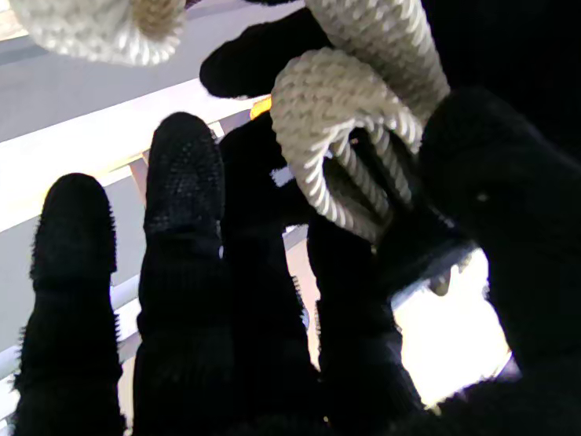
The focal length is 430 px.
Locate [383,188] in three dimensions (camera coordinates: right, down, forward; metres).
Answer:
(0.026, -0.009, 0.126)

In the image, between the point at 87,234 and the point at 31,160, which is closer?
the point at 87,234

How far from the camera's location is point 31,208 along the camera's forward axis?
1.153 ft

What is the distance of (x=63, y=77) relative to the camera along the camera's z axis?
384 millimetres

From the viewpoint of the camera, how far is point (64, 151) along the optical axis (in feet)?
1.225

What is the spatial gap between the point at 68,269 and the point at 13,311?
0.975 feet

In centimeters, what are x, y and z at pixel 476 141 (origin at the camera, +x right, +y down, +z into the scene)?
(3.1, -1.3, 7.4)

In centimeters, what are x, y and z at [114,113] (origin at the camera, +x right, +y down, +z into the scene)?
(-17.4, -10.3, 40.5)

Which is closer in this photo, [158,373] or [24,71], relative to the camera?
[158,373]

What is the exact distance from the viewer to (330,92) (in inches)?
4.02

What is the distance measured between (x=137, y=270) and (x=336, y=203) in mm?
317

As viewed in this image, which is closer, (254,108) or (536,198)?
(536,198)

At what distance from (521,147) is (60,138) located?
15.62 inches

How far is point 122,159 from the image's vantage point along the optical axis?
15.84 inches

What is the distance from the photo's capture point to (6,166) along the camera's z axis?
34.6 cm

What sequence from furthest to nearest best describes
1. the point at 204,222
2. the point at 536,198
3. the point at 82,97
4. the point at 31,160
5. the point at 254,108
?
the point at 254,108 → the point at 82,97 → the point at 31,160 → the point at 204,222 → the point at 536,198

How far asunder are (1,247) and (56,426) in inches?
12.53

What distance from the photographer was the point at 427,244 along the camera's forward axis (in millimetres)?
121

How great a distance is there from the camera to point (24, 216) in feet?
1.141

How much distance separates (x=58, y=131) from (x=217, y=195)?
1.143 feet

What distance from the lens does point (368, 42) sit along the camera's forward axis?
0.334 feet

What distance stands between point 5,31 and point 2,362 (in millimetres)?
274

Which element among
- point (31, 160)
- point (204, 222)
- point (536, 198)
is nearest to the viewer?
point (536, 198)
